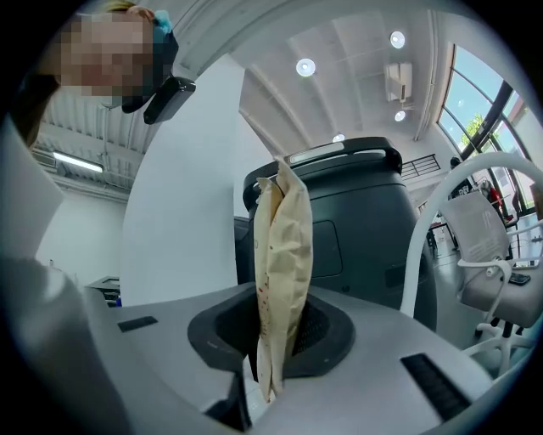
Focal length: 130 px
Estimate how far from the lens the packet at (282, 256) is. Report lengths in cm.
7.2 centimetres
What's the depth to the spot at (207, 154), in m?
0.314 metres
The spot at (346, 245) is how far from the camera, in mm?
258 millimetres
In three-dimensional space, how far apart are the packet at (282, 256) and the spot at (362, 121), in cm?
630.3 centimetres
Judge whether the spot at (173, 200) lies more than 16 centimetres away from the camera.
yes
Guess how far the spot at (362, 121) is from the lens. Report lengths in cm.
367.3 centimetres
